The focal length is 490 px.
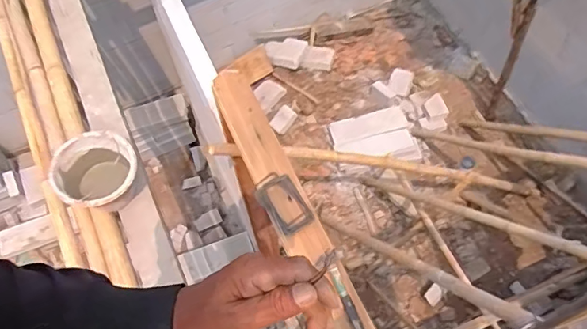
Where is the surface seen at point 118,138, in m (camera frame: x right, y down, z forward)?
(-0.528, -0.075, 1.480)

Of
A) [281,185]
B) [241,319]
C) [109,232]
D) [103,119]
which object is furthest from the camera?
[103,119]

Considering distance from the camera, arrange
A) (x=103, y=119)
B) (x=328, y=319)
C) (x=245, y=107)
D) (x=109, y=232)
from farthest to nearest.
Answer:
1. (x=103, y=119)
2. (x=109, y=232)
3. (x=245, y=107)
4. (x=328, y=319)

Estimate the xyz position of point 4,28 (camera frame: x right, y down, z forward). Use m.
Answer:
(-1.088, -0.509, 1.871)

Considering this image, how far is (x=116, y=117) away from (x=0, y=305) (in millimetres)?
1463

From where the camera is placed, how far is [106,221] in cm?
151.7

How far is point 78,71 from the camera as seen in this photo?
1.794 meters

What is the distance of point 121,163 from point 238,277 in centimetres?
117.7

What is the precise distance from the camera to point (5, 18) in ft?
6.205

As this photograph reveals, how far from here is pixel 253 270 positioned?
372mm

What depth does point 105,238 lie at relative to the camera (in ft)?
5.031

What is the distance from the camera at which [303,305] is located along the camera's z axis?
1.199 feet

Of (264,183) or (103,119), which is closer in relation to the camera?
(264,183)

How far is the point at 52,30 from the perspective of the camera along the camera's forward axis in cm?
208.0

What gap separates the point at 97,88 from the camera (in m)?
1.782

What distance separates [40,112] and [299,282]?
5.487ft

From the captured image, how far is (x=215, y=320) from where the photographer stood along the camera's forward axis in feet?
1.196

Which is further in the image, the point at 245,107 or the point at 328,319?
the point at 245,107

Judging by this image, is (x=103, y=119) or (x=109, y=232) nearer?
(x=109, y=232)

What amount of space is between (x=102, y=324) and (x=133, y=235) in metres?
1.233

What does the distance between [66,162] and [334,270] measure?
2.985 ft

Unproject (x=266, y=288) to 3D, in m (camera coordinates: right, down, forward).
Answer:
(-0.021, 0.097, 0.376)

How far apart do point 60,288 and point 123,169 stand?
1.108 meters
